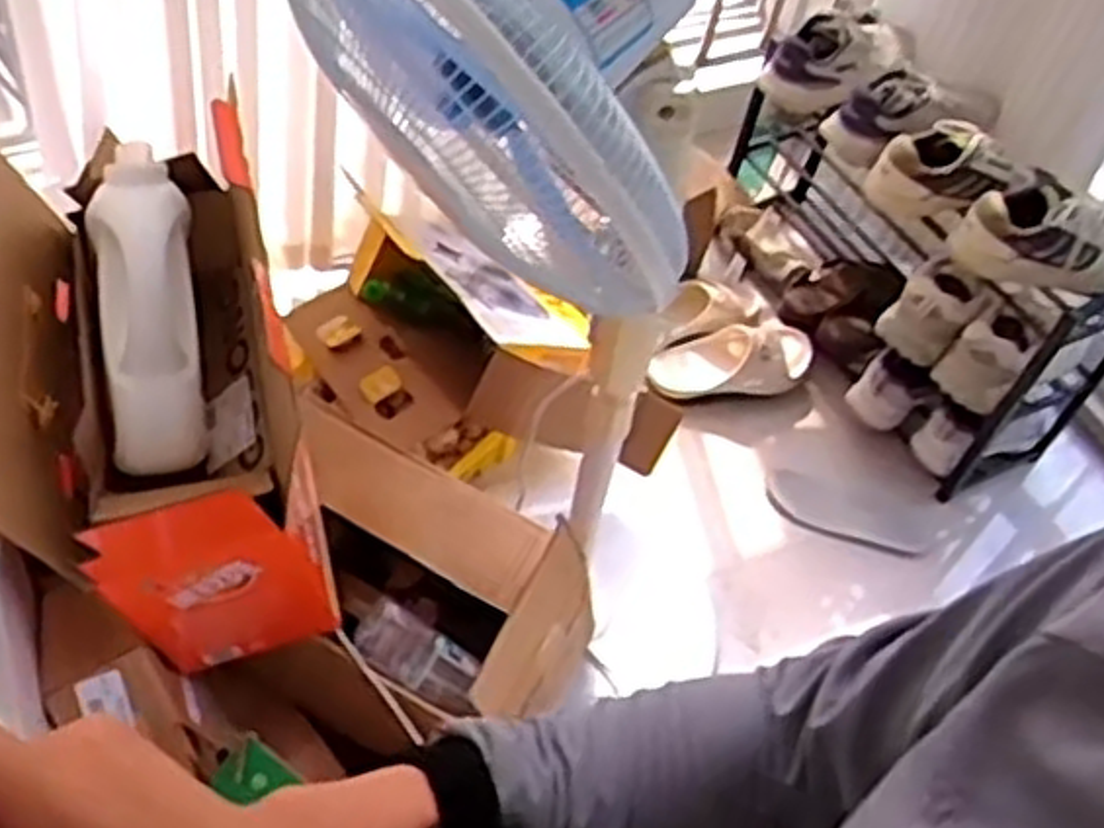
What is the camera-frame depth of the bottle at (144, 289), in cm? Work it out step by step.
Opposite edges: (129, 143), (159, 477)
Physical span parallel to the image plane ≈ 29.9 cm
Span in pixels = √((159 − 129)² + (477 − 143)²) = 335 px
Focal length ≈ 1190 px
Distance from the camera = focal length × physical span / span in pixels = 1190 × 29.9 / 335 = 106.2 cm
